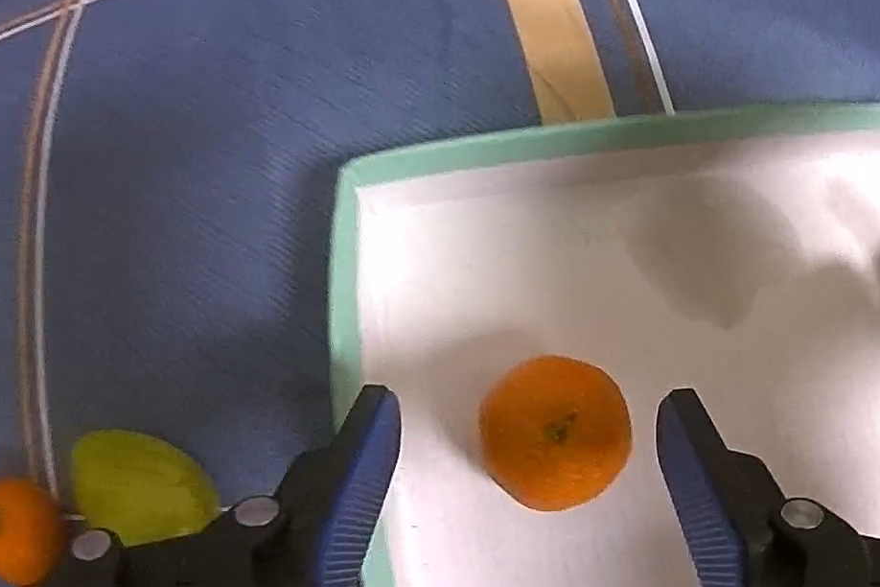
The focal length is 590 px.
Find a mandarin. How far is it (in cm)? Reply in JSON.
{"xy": [558, 417], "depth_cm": 12.8}
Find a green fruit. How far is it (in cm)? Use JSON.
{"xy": [142, 491], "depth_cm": 11.5}
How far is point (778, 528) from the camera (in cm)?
7.2
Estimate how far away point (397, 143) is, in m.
0.182
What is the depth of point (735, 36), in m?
0.207
